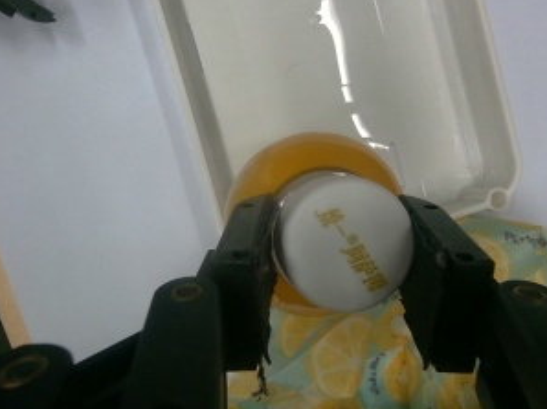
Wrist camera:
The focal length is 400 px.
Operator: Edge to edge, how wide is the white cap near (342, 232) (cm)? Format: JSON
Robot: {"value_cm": 3.2}
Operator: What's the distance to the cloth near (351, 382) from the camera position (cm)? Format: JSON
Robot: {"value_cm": 21.1}
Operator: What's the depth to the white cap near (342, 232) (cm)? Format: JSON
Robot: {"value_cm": 9.2}
